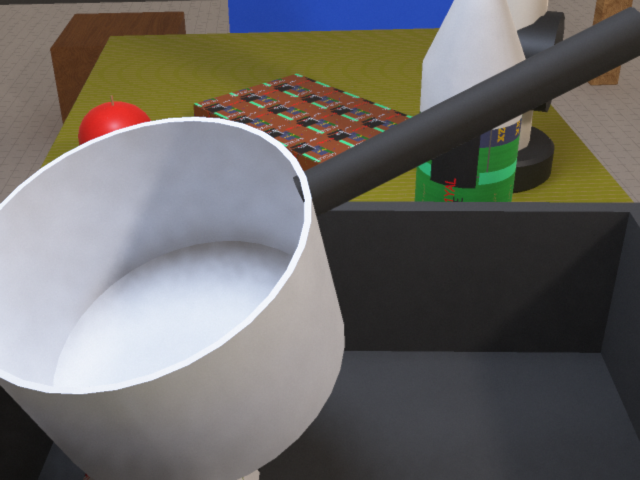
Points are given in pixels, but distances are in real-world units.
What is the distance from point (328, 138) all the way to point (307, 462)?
18.39 inches

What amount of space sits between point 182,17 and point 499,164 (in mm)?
2826

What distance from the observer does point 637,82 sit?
3.639 metres

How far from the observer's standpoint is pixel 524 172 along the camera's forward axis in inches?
32.31

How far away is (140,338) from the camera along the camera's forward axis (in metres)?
0.461

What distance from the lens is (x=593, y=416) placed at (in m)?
0.547

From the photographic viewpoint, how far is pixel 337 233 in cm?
56.0

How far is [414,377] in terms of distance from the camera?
58.3cm

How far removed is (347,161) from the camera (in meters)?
0.382

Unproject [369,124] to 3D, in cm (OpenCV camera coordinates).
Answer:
(5.6, -13.1, 94.2)

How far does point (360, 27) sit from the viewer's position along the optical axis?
6.526ft

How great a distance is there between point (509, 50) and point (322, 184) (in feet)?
0.841

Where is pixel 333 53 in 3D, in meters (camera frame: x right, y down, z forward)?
(0.020, -0.278, 1.233)

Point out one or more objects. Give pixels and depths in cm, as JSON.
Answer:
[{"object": "book", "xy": [304, 116], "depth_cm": 96.4}]

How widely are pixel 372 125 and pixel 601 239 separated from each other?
1.389ft

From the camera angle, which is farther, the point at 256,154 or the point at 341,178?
the point at 256,154

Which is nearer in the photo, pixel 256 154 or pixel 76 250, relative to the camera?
pixel 256 154

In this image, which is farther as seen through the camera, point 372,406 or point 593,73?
point 372,406
